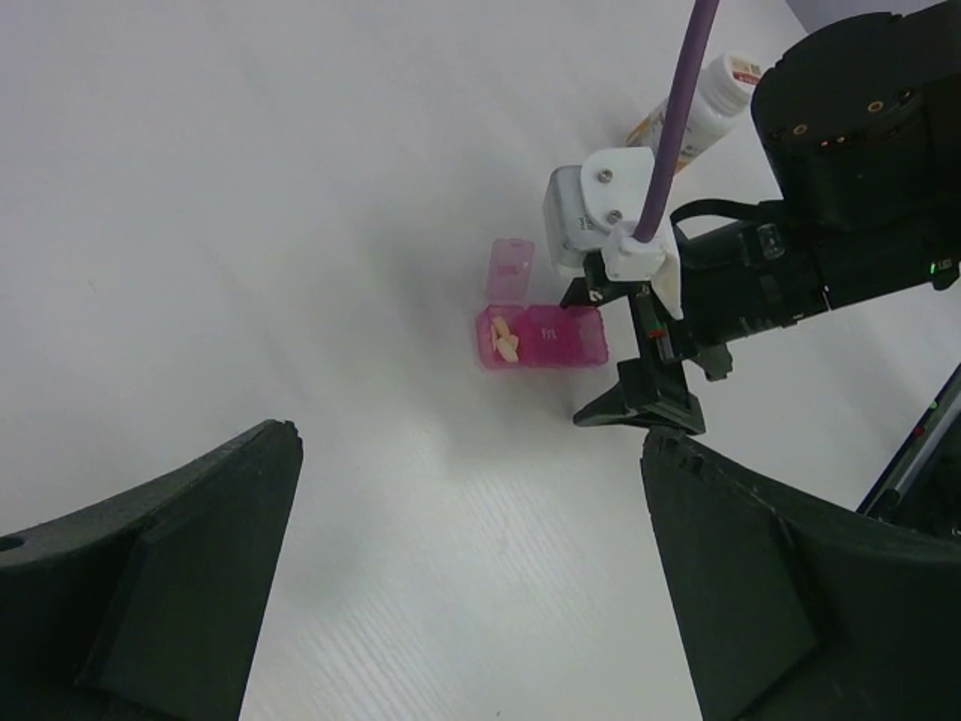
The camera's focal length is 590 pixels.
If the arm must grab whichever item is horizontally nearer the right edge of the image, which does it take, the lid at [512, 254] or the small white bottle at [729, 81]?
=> The small white bottle.
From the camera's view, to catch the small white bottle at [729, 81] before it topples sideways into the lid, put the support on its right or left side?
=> Left.
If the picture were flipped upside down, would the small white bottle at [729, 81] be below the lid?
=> Yes.
